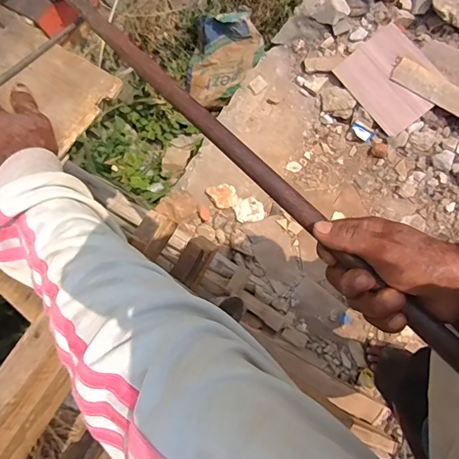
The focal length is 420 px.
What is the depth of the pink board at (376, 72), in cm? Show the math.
Opposite edges: (360, 43), (423, 114)
Real size: about 35.3 cm
Size in the image = sqrt((423 - 360)^2 + (114 - 43)^2) = 95 px
Depth = focal length * real size / size in the image = 420 * 35.3 / 95 = 156.1 cm
